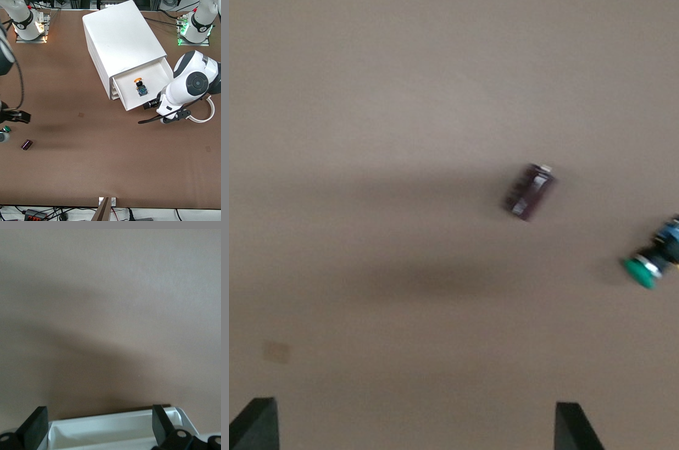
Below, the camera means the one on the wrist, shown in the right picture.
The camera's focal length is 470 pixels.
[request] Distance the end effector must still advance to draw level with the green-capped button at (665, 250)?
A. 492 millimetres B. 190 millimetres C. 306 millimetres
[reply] C
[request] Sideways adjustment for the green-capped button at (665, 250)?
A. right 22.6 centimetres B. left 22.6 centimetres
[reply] A
